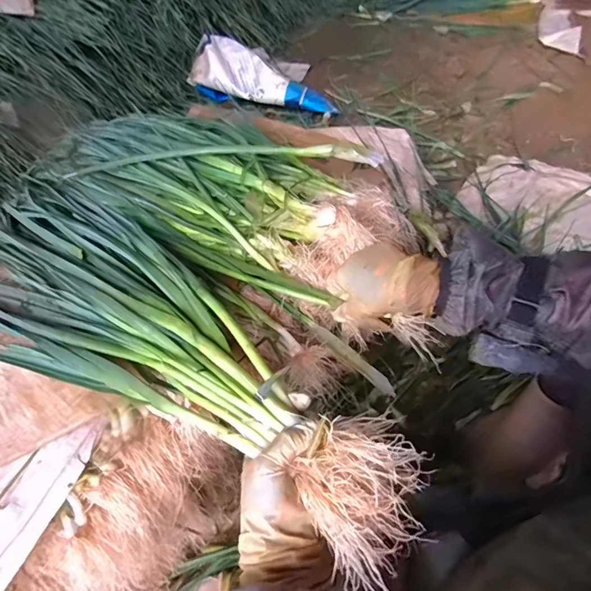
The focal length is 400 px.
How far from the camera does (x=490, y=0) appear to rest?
6.543 ft

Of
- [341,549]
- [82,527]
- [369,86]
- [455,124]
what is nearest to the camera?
[341,549]

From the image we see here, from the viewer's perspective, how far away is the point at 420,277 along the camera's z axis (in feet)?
1.251

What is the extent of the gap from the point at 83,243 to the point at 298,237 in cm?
34.0

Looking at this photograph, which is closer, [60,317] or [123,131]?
[60,317]

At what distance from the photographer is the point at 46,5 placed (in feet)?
3.941

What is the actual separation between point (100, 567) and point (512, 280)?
0.543 metres

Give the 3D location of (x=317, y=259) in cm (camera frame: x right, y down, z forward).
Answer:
(3.0, -4.8, 53.6)

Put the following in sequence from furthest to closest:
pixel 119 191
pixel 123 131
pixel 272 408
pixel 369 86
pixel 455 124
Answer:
1. pixel 369 86
2. pixel 455 124
3. pixel 123 131
4. pixel 119 191
5. pixel 272 408

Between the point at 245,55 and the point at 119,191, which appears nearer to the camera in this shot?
the point at 119,191

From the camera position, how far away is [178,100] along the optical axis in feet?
5.118

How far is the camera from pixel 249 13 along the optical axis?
1.721 metres

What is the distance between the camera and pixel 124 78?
1364 millimetres

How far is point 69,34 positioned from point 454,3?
1.887 metres

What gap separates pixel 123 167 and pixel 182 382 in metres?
0.439

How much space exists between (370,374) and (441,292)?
0.178m

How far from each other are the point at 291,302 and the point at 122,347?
0.712 ft

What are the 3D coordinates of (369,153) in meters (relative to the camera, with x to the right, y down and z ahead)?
(0.117, -0.225, 0.626)

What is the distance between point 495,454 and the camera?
66.4cm

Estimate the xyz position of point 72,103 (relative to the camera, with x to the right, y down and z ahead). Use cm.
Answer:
(-69.7, -60.1, 123.9)

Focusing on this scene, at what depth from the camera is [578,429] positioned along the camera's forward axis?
0.496 m

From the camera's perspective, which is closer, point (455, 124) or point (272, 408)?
point (272, 408)

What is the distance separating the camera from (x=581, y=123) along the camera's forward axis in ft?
4.655
